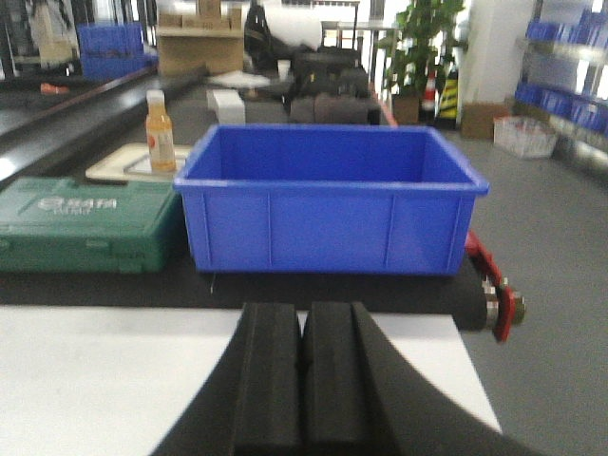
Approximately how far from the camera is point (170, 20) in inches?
101.04

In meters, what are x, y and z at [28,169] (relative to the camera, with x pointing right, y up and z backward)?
(-0.586, 0.093, -1.019)

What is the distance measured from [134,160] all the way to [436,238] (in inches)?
34.09

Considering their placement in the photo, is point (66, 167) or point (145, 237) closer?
point (145, 237)

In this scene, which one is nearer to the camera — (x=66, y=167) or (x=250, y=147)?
(x=250, y=147)

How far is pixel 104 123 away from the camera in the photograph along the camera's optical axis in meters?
1.369

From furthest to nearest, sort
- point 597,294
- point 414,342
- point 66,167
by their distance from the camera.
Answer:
point 597,294 → point 66,167 → point 414,342

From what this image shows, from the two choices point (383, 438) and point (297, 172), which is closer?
point (383, 438)

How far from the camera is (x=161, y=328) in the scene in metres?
0.719

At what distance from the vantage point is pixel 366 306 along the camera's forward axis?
2.421 ft

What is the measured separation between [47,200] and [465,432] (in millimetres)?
936

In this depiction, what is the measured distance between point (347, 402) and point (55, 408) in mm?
626

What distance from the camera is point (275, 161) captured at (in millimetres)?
1034

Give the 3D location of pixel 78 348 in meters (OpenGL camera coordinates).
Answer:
(-0.321, -0.195, -0.680)

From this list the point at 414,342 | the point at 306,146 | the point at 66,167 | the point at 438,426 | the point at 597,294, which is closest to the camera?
the point at 438,426

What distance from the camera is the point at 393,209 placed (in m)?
0.722

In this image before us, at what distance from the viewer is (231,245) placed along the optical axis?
0.760 metres

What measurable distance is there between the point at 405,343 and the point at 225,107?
1.169 metres

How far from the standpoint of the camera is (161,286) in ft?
2.544

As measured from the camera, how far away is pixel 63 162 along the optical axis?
1184mm

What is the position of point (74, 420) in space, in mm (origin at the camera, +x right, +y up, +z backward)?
(-273, -250, -569)

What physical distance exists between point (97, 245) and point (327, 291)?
0.375 meters

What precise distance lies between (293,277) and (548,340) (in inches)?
57.36
